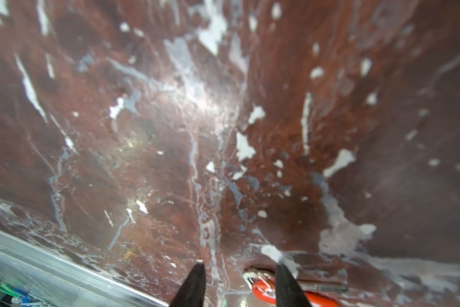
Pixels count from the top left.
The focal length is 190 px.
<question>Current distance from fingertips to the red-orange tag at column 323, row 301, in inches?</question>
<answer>2.0</answer>
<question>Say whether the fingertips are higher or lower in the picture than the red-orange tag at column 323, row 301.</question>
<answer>higher</answer>
